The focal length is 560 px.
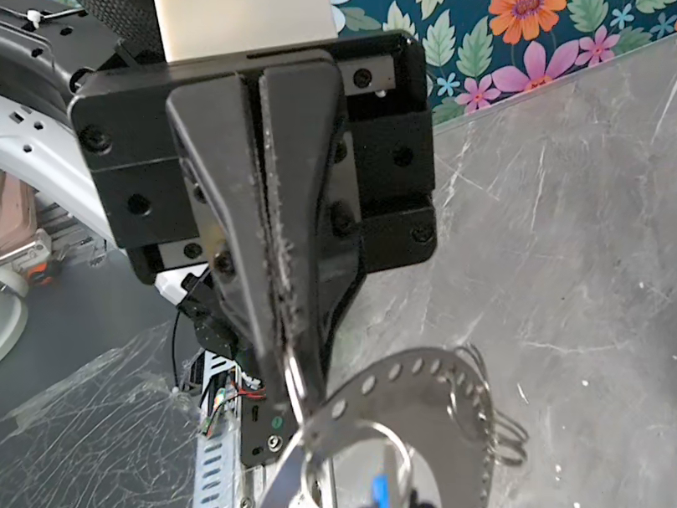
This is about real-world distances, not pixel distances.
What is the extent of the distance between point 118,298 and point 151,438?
0.211m

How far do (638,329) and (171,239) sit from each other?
0.421 m

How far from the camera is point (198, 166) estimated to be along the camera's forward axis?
13.5 centimetres

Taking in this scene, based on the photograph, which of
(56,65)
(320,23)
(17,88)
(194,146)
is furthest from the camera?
(17,88)

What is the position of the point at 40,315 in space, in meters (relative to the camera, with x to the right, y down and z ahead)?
(-0.374, 0.070, 0.766)

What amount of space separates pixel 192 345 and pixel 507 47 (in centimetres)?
53.4

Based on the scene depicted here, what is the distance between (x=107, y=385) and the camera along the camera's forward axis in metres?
0.646

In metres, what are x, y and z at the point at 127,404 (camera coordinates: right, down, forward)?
(-0.213, 0.143, 0.618)

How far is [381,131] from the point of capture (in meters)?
0.177

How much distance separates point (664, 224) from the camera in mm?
512

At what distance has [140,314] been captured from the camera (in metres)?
0.699

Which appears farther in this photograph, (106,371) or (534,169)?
(106,371)

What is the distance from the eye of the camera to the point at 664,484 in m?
0.391

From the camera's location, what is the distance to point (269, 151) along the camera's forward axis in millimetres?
133

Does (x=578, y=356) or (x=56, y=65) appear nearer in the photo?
(x=56, y=65)

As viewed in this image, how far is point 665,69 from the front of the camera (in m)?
0.634

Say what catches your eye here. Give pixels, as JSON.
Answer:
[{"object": "keyring", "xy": [407, 459]}]

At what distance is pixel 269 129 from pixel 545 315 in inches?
16.88
